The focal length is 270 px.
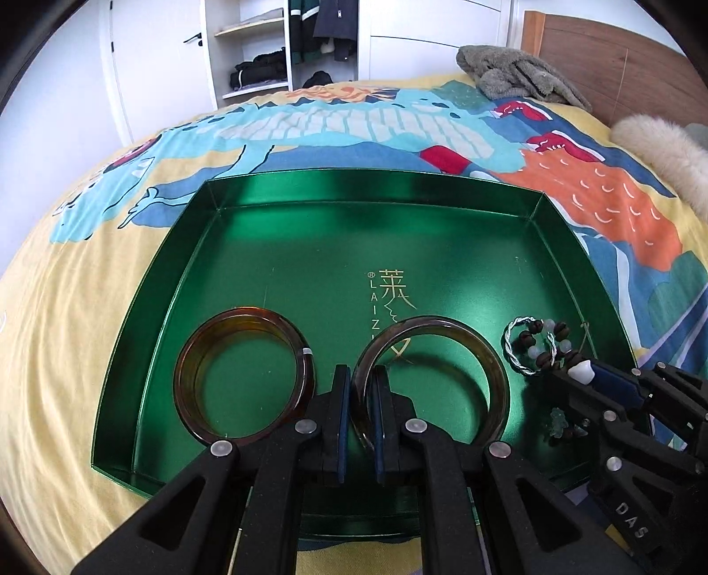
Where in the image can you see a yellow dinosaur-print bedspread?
(67, 310)

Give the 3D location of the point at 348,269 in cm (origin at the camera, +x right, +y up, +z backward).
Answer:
(-0.8, 2.0, -17.0)

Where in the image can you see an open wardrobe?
(283, 49)

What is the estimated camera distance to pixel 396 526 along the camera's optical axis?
0.09m

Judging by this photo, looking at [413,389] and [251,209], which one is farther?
[251,209]

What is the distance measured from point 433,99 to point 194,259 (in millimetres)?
650

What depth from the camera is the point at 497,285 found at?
0.17m

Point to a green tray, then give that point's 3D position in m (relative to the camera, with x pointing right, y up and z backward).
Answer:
[283,248], at (-0.053, 0.037, -0.181)

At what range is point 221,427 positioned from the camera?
10.8 cm

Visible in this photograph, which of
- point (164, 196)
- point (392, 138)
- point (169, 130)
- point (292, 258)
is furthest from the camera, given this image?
point (169, 130)

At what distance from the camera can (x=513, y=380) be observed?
0.13m

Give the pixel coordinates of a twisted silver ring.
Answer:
(516,350)

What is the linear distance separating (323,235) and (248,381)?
113 millimetres

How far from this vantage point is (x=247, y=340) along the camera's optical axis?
136mm

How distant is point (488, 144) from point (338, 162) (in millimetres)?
237

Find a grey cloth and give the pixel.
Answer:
(513, 75)

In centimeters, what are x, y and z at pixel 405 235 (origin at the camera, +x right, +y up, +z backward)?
(3.3, 4.7, -19.0)

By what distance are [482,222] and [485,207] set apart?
19mm

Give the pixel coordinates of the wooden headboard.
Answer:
(620, 58)

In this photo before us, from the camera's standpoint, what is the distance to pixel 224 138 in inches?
13.48

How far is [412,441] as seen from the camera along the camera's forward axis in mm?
72

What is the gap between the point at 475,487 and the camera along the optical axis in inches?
2.33

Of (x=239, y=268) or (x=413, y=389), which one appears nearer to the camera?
(x=413, y=389)
